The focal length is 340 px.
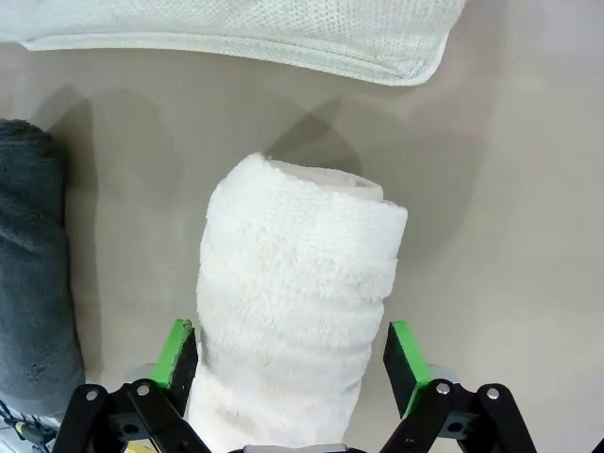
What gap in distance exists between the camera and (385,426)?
0.681ft

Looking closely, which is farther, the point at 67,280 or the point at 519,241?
the point at 67,280

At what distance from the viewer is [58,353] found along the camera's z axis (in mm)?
175

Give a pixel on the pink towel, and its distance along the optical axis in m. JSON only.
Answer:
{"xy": [293, 303], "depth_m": 0.108}

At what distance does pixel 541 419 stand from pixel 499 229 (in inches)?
6.95

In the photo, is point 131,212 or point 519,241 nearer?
point 519,241

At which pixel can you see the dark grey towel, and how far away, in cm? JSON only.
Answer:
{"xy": [34, 275], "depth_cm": 15.1}

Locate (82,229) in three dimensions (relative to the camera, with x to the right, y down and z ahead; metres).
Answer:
(-0.146, -0.002, 0.195)

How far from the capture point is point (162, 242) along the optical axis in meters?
0.188

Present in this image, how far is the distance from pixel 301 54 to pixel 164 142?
0.287ft

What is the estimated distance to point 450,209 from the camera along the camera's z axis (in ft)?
0.530

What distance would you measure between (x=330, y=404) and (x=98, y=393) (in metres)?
0.085

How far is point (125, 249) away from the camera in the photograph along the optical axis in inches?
7.62

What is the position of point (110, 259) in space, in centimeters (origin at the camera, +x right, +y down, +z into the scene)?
(-12.4, 1.7, 19.7)

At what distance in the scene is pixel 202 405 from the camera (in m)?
0.133

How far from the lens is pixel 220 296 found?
117 millimetres

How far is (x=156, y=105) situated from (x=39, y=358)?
0.572 feet

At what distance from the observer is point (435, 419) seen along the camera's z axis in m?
0.079

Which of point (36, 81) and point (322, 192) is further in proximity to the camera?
point (36, 81)
